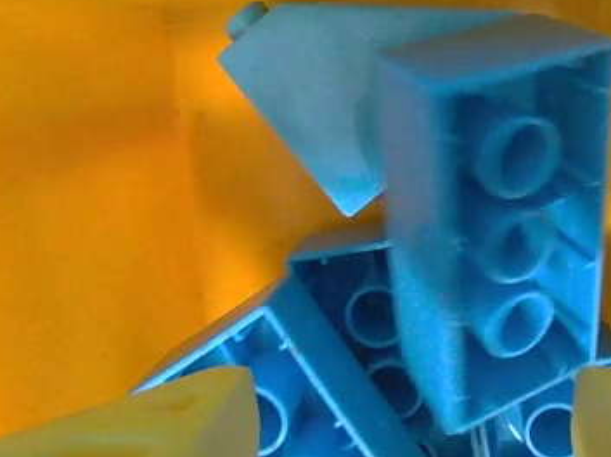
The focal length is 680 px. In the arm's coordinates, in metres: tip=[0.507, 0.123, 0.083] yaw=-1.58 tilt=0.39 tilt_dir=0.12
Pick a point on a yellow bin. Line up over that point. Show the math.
Yellow bin: at (21, 160)
Where the gripper would land: (420, 342)
Gap right in the image ≈ -0.060 m
Gap up in the image ≈ 0.032 m
Image right, in the arm's axes = (cos(yaw), sin(yaw)) = (cos(-1.58), sin(-1.58)) = (-0.009, -1.000)
Image up, in the arm's axes = (-sin(yaw), cos(yaw)) = (1.000, -0.009)
Move = gap right × image right + gap up × image up = -0.060 × (-0.009, -1.000) + 0.032 × (1.000, -0.009) = (0.033, 0.060) m
New position = tip + move = (0.507, 0.123) + (0.033, 0.060) = (0.540, 0.183) m
Distance to move = √(0.033² + 0.060²) = 0.068 m
Lined up before the move (within 0.02 m)? 0.068 ≥ 0.02, so no
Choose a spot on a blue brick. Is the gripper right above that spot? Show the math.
Blue brick: at (495, 210)
Where the gripper would land: (420, 342)
Gap right in the image ≈ 0.012 m
Gap up in the image ≈ 0.025 m
Image right, in the arm's axes = (cos(yaw), sin(yaw)) = (cos(-1.58), sin(-1.58)) = (-0.009, -1.000)
Image up, in the arm's axes = (-sin(yaw), cos(yaw)) = (1.000, -0.009)
Move = gap right × image right + gap up × image up = 0.012 × (-0.009, -1.000) + 0.025 × (1.000, -0.009) = (0.025, -0.012) m
New position = tip + move = (0.507, 0.123) + (0.025, -0.012) = (0.532, 0.111) m
Distance to move = √(0.025² + (-0.012)²) = 0.028 m
Lined up (within 0.02 m)? 0.028 ≥ 0.02, so no
